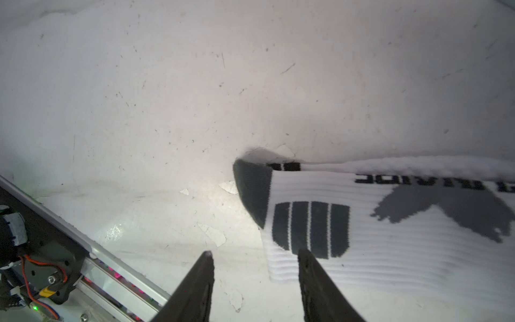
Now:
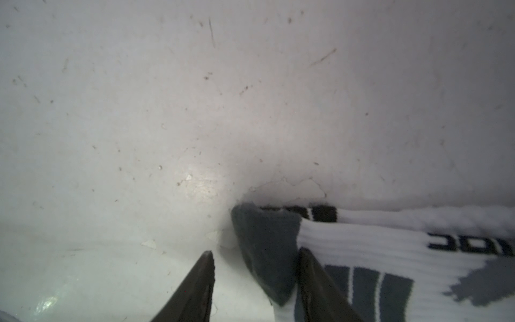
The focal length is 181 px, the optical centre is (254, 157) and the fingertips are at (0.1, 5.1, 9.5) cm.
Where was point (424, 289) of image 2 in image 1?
[357, 213]
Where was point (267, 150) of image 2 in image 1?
[256, 127]
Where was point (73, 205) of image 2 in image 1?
[141, 167]
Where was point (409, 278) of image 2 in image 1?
[347, 205]
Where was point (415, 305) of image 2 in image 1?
[353, 226]
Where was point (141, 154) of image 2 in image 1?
[182, 133]
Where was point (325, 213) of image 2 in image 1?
[292, 166]
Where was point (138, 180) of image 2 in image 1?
[179, 150]
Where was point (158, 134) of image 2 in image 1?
[192, 121]
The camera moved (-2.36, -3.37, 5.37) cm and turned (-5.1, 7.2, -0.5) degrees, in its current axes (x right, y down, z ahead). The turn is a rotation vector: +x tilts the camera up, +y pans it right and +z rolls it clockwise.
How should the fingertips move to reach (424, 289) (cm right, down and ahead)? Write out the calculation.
Match in image 1: (357, 213)
Lens distortion: small
Without the rotation = (357, 213) rotated by (5.1, -7.2, 0.5) degrees = (327, 194)
Shift in x = 327 − 424 = -97 px
Pixels from centre = 327 − 254 = 73 px
Depth = (focal length × move right − pixels from centre × move ahead) ÷ shift = (181 × (-2.36) − 73 × 5.37) ÷ (-97) = (-427.16 − 392.01) ÷ (-97) = -819.17 ÷ (-97) = 8.4 cm
Right of the camera ≈ 8.0 cm
Down from the camera ≈ 5.8 cm
Offset = (right, down, depth) − fingertips = (8.0, 5.8, 8.4) − (0.1, 5.1, 9.5) = (7.9, 0.7, -1.1) cm
Is that point where the fingertips would close? no
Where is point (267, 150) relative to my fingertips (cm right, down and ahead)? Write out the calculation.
Match in image 1: (256, 127)
Lens distortion: small
Without the rotation = (256, 127) rotated by (5.1, -7.2, 0.5) degrees = (233, 110)
Shift in y = 110 − 150 = -40 px
Pixels from centre = 110 − 157 = -47 px
Depth = (focal length × move down − pixels from centre × move ahead) ÷ shift = (181 × (-3.37) − (-47) × 5.37) ÷ (-40) = (-609.97 − (-252.39)) ÷ (-40) = -357.58 ÷ (-40) = 8.9 cm
Right of the camera = (x − centre x) × depth ÷ focal length = (267 − 254) × 8.9 ÷ 181 = 0.6 cm
Down from the camera = (y − centre y) × depth ÷ focal length = (150 − 157) × 8.9 ÷ 181 = -0.3 cm
Offset = (right, down, depth) − fingertips = (0.6, -0.3, 8.9) − (0.1, 5.1, 9.5) = (0.5, -5.4, -0.6) cm
Is that point where the fingertips would close? no
